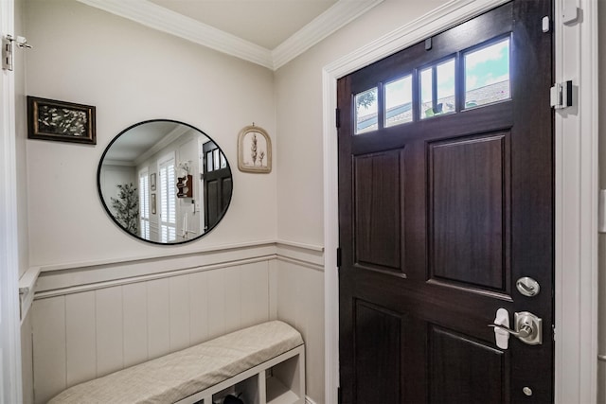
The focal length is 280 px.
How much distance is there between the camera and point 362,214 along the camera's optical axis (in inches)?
59.9

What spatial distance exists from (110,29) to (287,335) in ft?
6.80

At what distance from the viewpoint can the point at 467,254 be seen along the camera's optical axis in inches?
43.9

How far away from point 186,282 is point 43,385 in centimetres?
75

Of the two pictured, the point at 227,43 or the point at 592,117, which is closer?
the point at 592,117

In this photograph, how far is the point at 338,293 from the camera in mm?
1667

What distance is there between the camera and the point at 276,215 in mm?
2150

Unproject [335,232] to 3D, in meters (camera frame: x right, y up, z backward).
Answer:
(0.20, -0.18, -1.66)

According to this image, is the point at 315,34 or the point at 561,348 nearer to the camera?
the point at 561,348

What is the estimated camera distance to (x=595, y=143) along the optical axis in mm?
823

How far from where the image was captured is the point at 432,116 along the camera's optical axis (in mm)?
1216

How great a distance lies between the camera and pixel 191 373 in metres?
1.45

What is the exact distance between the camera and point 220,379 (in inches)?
58.7

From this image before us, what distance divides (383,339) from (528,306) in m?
0.69

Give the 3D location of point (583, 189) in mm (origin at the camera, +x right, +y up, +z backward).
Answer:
(849, 37, -837)

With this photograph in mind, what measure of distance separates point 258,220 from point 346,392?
122cm

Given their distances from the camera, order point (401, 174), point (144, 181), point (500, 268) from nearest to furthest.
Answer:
point (500, 268), point (401, 174), point (144, 181)

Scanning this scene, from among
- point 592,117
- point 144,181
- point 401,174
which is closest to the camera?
point 592,117

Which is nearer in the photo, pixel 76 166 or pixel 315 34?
pixel 76 166

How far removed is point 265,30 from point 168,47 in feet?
2.03

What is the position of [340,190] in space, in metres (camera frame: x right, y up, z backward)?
(0.22, 0.07, -1.64)

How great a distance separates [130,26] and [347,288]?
6.35 feet

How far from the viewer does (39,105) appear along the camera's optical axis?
4.31ft
